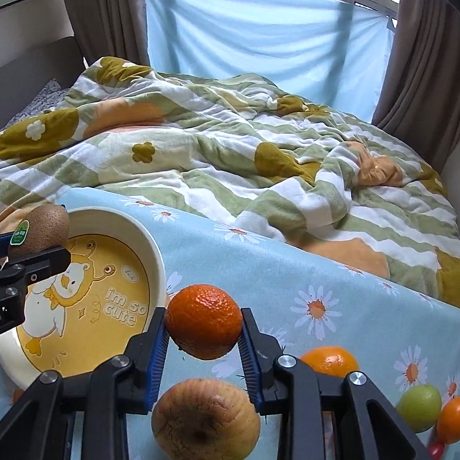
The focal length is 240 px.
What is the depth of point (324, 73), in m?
0.860
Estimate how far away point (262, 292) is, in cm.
22.3
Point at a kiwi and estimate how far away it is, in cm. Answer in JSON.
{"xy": [47, 230], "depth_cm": 14.3}
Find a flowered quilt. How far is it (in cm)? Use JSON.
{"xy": [247, 155], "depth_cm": 56.2}
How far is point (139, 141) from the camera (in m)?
0.594
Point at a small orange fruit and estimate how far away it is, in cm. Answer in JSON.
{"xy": [203, 319], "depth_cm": 9.6}
